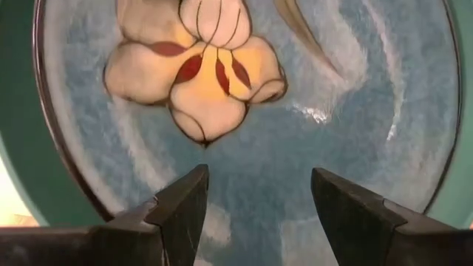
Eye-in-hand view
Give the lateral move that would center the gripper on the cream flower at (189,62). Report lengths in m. In the left-right direction, the cream flower at (189,62) is displaced from the claw by 0.036 meters to the left.
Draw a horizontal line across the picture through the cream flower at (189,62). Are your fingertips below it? Yes.
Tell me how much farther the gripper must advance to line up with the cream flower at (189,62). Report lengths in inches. The cream flower at (189,62) lies ahead of the gripper tips, along the gripper axis, by 1.3 inches.
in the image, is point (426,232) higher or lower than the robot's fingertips In the image, point (426,232) appears lower than the robot's fingertips.
